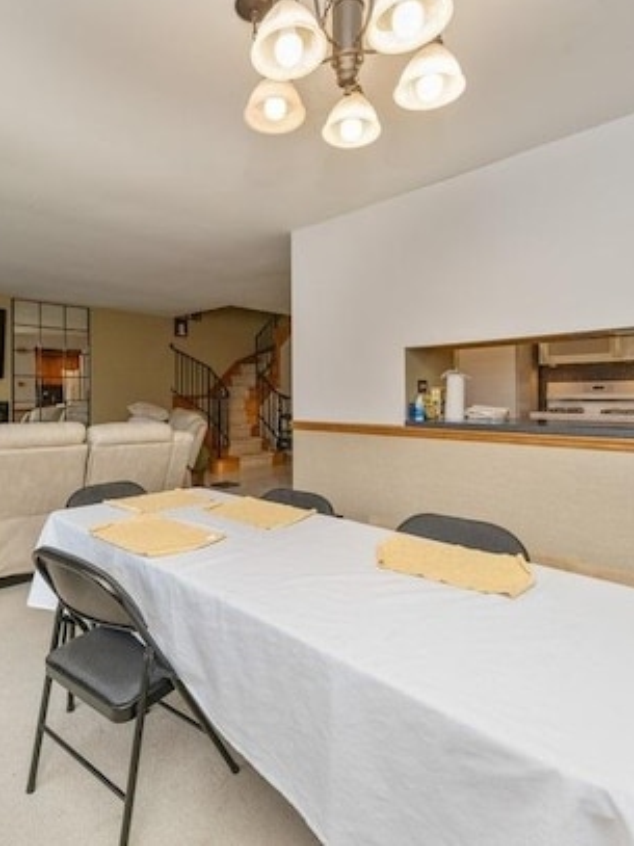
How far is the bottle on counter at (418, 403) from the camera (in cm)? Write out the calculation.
Edges: (419, 379), (417, 423)
Real size ≈ 27.5 cm
Size in the image = √((419 - 417)² + (423 - 379)²) = 44 px
Focal length ≈ 500 px
Depth = focal length · real size / size in the image = 500 · 27.5 / 44 = 312.5 cm
